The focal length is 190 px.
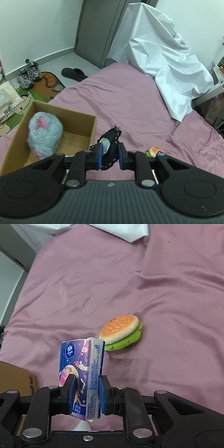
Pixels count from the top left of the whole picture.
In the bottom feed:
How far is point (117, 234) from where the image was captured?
0.351m

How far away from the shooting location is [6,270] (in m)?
1.314

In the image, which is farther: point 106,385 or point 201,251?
point 201,251

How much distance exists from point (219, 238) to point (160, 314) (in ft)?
0.558

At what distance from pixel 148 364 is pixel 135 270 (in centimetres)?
16.4

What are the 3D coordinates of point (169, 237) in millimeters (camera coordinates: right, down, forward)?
(108, -173, 292)

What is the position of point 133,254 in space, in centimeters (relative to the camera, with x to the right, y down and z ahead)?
(4.2, -14.9, 32.2)

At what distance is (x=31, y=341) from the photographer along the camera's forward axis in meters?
0.358

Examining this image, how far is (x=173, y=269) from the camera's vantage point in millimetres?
263

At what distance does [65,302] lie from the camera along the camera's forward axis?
14.15 inches

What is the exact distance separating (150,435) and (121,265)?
1.023 ft

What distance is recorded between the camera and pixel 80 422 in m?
0.238

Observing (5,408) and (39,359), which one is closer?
(5,408)

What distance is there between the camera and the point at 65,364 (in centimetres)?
15.5

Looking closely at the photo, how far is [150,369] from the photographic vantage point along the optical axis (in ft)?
0.732

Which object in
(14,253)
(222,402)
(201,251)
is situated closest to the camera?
(222,402)

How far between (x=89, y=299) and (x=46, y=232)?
1.246 feet
